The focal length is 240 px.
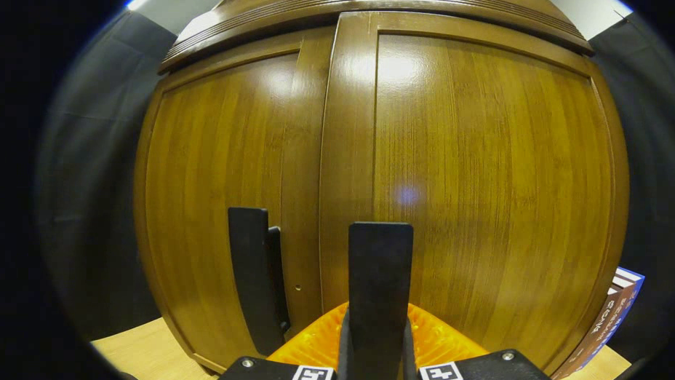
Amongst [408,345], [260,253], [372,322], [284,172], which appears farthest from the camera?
[284,172]

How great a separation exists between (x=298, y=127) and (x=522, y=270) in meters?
0.214

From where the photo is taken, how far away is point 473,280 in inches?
5.26

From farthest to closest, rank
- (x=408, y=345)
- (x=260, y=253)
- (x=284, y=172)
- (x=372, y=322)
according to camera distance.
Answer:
1. (x=284, y=172)
2. (x=260, y=253)
3. (x=372, y=322)
4. (x=408, y=345)

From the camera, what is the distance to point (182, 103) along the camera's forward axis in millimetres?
215

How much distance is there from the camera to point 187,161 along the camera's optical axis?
20.7 cm

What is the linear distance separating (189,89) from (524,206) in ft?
1.186

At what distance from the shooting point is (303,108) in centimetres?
17.2

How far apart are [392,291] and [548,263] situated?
13.5 cm

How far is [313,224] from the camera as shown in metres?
0.167

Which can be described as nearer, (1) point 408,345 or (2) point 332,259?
(1) point 408,345

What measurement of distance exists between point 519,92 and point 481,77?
3.6 cm

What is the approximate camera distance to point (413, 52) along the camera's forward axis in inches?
5.88

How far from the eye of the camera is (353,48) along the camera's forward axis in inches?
6.29

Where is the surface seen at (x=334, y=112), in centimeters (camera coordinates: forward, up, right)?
(16.3, 6.5, -0.4)

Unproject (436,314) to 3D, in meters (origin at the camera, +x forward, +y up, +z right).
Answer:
(0.139, -0.106, 0.071)

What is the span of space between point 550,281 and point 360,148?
0.651 ft

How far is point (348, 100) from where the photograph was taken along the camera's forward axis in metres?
0.161

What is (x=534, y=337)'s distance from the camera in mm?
109

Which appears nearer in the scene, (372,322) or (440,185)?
(372,322)

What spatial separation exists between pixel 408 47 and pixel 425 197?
0.140 m

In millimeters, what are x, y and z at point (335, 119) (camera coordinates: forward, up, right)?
(163, 58, -2)

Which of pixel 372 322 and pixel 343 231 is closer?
pixel 372 322
